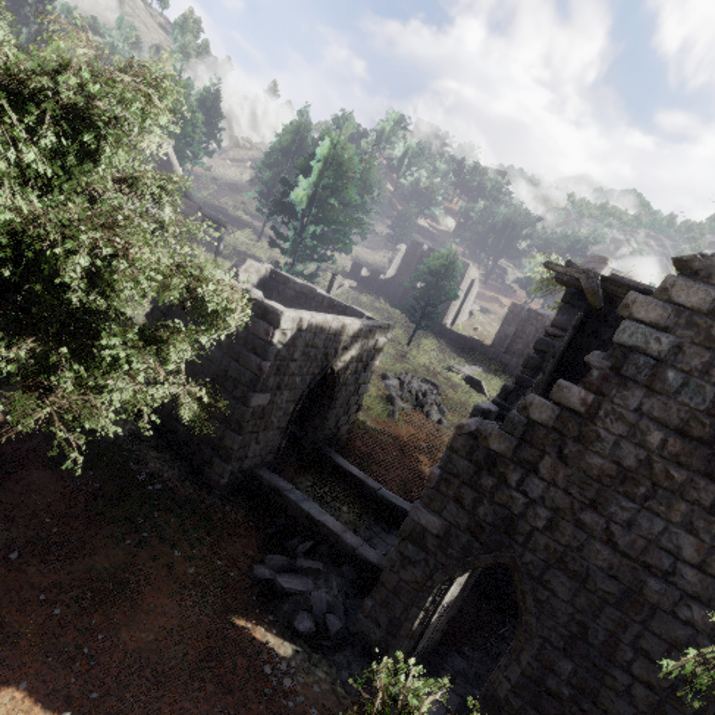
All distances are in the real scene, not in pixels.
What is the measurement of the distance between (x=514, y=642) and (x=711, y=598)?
3219mm

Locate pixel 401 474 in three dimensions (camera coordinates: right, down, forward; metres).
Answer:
(1.63, 4.50, 17.66)

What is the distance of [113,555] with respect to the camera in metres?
8.80

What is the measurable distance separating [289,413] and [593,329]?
27.7 ft

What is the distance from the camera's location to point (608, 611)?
7526mm

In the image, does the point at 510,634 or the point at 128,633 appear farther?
the point at 510,634

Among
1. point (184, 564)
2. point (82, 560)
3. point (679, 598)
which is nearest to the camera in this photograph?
point (679, 598)

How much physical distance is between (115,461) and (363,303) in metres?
31.5

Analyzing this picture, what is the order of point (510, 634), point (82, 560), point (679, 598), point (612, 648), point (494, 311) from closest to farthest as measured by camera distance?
point (679, 598)
point (612, 648)
point (82, 560)
point (510, 634)
point (494, 311)

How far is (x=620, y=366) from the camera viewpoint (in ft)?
24.7

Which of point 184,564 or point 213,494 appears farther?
point 213,494

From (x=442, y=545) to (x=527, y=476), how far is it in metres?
2.17

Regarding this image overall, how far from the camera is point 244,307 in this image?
21.4ft

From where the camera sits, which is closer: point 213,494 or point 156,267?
point 156,267

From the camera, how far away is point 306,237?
2814cm

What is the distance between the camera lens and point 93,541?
8.89 m

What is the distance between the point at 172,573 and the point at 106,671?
7.32 ft

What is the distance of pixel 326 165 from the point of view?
1063 inches

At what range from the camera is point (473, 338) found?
46846mm

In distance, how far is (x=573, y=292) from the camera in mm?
11396

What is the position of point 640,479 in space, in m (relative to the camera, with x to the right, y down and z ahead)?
(4.37, 1.91, 7.36)

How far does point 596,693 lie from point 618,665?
2.16ft

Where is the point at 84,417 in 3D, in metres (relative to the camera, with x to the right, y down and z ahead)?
(-3.64, 0.81, 6.03)
